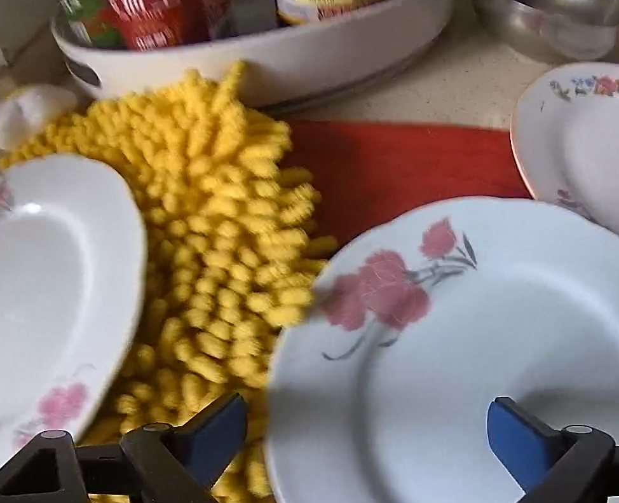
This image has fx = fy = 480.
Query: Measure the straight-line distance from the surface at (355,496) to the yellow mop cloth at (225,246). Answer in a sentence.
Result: The vector from the surface at (355,496) to the yellow mop cloth at (225,246) has a length of 0.106m.
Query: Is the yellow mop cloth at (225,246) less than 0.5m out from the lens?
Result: yes
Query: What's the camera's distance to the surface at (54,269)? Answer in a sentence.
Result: The distance from the camera to the surface at (54,269) is 0.201m.
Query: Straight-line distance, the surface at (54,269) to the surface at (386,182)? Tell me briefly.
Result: Straight-line distance, the surface at (54,269) to the surface at (386,182): 0.161m.
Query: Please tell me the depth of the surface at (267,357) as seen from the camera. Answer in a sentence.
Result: From the viewpoint of this photo, the surface at (267,357) is 0.167m away.
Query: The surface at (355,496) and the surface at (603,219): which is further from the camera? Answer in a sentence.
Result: Of the surface at (355,496) and the surface at (603,219), the more remote from the camera is the surface at (603,219).
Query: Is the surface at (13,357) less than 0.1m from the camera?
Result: no
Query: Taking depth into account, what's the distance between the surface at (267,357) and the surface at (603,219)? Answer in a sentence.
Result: The 3D distance between the surface at (267,357) and the surface at (603,219) comes to 0.164m.
